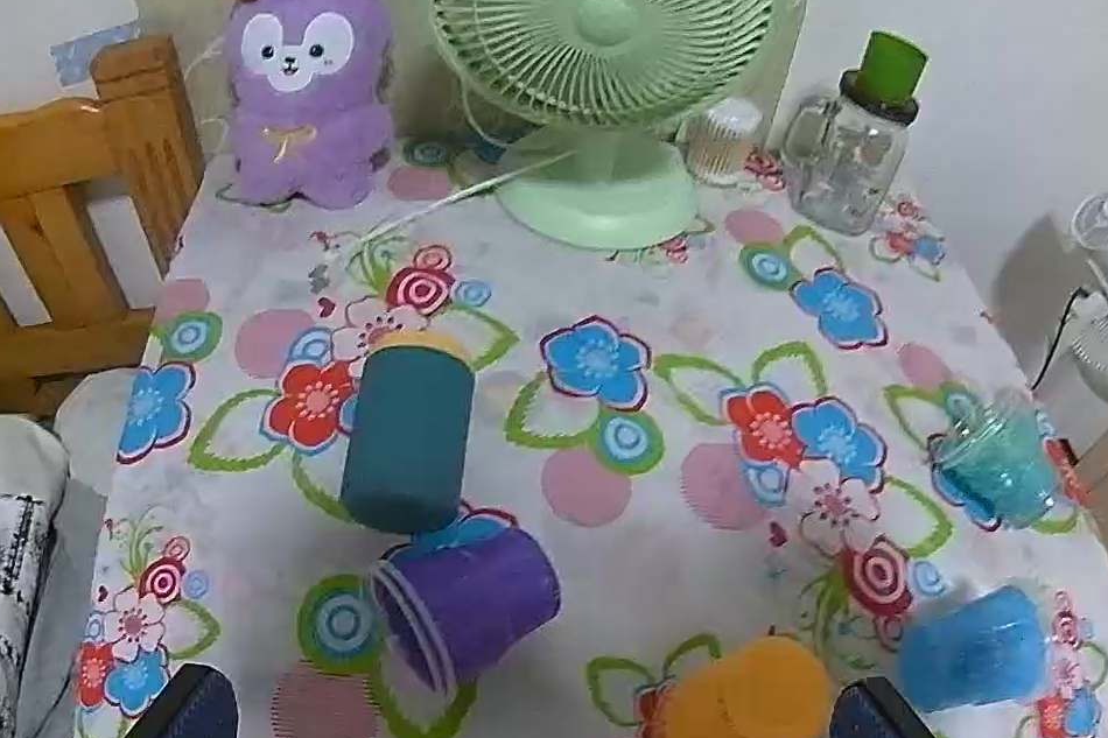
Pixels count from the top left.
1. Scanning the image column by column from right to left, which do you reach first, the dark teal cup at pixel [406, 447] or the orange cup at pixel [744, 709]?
the orange cup
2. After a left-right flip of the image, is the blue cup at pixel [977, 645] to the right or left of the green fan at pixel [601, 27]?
left
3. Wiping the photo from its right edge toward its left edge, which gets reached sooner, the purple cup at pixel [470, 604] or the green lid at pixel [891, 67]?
the green lid
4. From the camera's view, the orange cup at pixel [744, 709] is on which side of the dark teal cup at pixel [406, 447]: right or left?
right
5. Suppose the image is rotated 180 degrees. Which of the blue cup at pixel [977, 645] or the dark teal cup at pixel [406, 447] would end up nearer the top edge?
the blue cup
